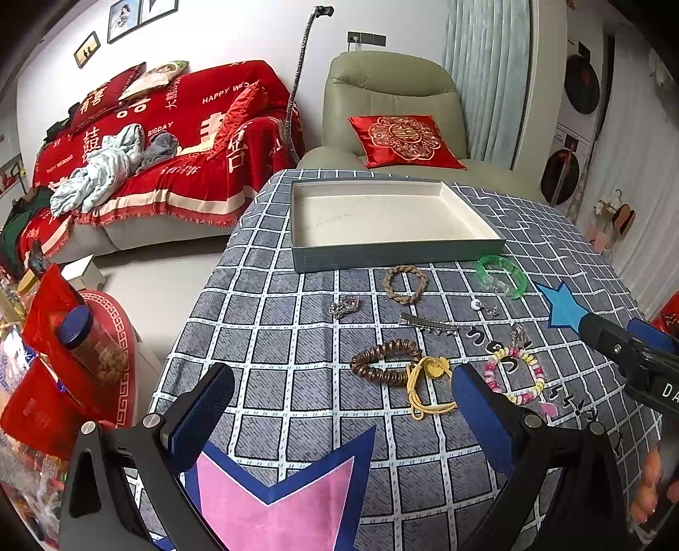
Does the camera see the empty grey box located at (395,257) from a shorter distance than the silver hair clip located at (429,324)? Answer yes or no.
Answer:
no
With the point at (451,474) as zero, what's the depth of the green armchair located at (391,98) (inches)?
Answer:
about 36.0 inches
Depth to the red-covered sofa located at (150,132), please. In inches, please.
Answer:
about 41.9 inches
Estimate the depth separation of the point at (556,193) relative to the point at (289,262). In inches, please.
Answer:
about 36.0 inches
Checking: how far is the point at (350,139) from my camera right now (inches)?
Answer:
about 43.0 inches
